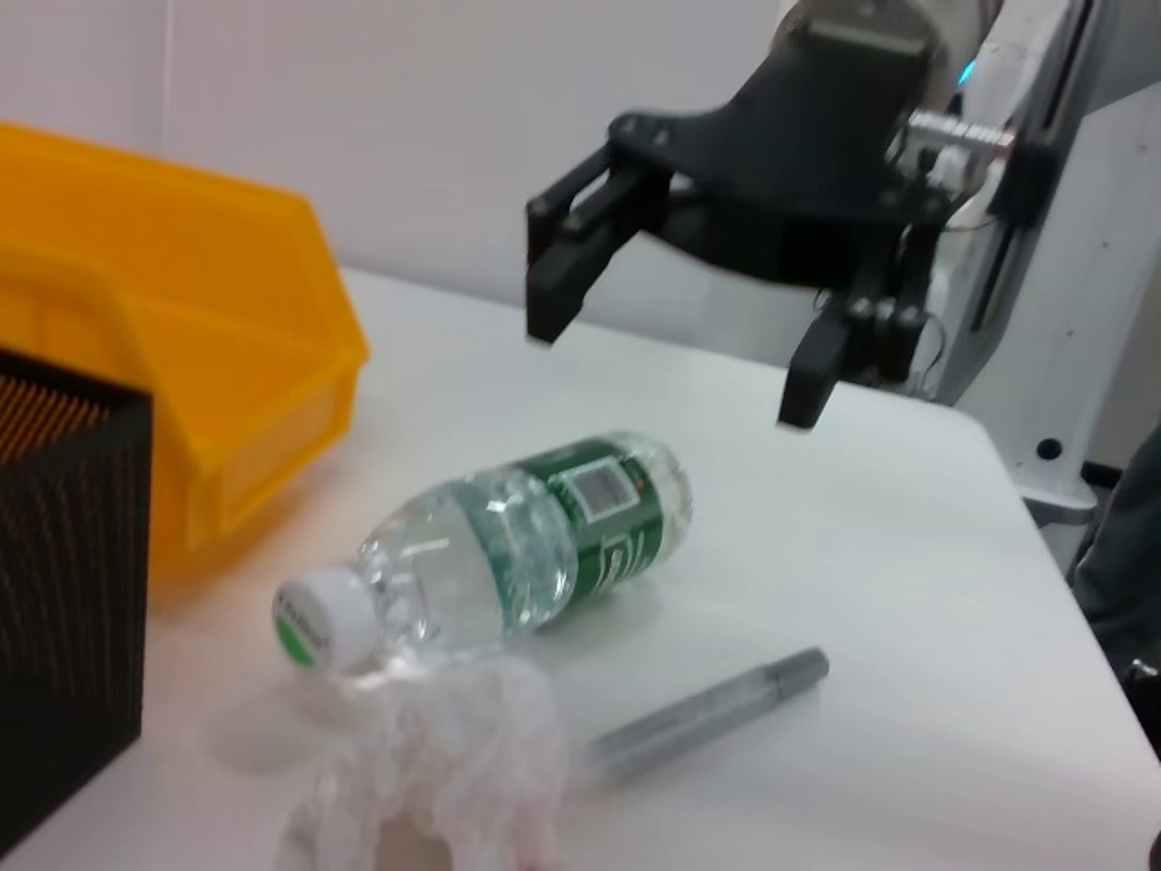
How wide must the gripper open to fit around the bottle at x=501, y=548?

5.5 cm

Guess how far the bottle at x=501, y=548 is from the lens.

36.2 cm

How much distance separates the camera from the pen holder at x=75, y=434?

24.9 cm

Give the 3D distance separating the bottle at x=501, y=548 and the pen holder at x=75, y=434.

14.8 cm

